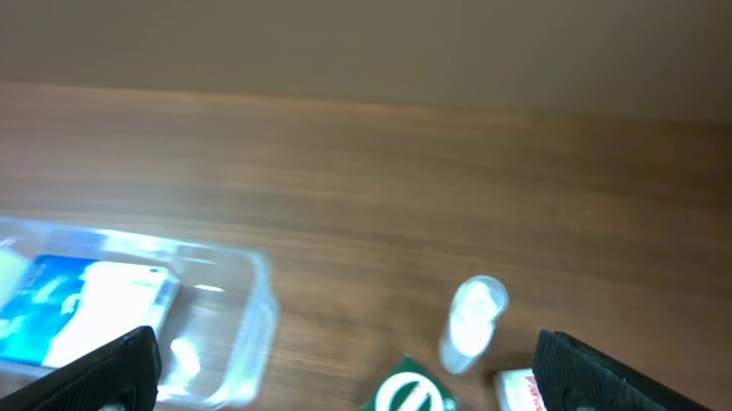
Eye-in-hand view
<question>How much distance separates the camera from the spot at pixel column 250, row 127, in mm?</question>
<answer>Roughly 575 mm.</answer>
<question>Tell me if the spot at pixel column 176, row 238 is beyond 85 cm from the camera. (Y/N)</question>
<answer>N</answer>
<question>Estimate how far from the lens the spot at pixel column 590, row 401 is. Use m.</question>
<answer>0.077 m from the camera.</answer>
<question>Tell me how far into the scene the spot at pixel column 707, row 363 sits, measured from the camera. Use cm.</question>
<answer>Approximately 37.8 cm.</answer>
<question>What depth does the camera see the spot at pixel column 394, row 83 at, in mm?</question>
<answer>That's 551 mm.</answer>
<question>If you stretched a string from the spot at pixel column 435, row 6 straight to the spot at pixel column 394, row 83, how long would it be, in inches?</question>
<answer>4.9 in or so.</answer>
